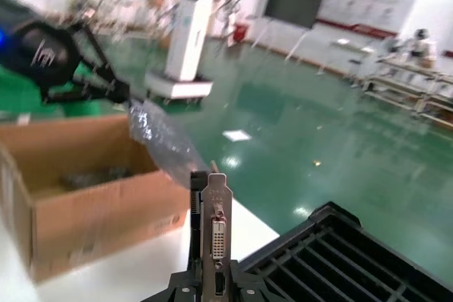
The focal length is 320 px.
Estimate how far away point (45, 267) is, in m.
0.486
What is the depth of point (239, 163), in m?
2.595
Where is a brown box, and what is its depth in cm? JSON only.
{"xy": [63, 228], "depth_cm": 47.0}
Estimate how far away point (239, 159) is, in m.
2.654
